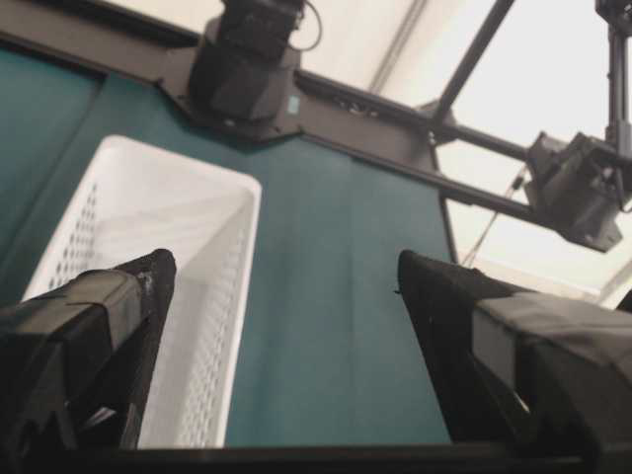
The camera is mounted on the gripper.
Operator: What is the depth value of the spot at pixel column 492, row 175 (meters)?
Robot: 1.144m
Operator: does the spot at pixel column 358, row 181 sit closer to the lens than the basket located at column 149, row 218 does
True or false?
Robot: false
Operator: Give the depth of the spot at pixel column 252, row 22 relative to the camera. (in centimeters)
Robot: 70.9cm
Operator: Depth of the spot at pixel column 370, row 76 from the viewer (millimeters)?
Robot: 1395mm
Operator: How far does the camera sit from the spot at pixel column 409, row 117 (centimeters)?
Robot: 94.2cm
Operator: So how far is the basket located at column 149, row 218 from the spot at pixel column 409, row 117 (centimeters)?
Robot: 50.7cm
